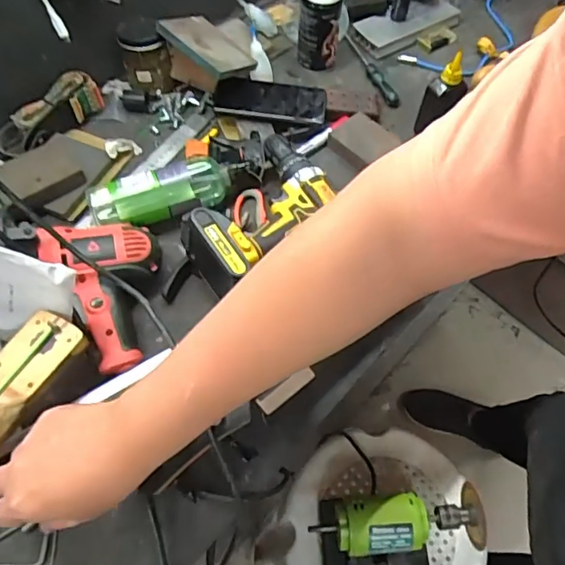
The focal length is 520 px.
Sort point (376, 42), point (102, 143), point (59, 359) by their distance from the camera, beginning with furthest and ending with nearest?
point (376, 42) > point (102, 143) > point (59, 359)

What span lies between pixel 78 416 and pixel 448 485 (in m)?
0.631

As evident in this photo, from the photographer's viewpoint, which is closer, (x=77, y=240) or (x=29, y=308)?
(x=29, y=308)

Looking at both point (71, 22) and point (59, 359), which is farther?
point (71, 22)

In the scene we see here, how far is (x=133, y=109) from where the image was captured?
0.795m

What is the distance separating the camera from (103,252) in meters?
0.598

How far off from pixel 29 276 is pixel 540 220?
17.69 inches

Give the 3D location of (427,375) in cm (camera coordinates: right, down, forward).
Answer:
(38.5, 24.5, 134.9)

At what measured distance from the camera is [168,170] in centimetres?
66.8

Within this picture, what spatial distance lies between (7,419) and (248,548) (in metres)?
0.819

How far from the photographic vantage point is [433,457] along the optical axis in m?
0.854

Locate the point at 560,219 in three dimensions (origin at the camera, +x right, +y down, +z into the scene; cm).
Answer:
(14.0, -3.2, 25.0)

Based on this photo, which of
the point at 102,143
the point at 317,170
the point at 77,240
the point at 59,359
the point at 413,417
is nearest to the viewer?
the point at 59,359

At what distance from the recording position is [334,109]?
0.781m

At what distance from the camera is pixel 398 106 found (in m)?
0.800

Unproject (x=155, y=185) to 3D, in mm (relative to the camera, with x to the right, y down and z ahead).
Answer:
(-158, -122, 655)

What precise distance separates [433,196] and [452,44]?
738mm

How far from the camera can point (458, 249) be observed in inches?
11.55

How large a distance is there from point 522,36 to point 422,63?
237 mm

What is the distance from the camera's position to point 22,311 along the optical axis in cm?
55.0

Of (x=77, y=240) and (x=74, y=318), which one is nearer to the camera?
(x=74, y=318)

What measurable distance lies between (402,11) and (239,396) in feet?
2.516

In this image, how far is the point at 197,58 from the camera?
2.410 ft
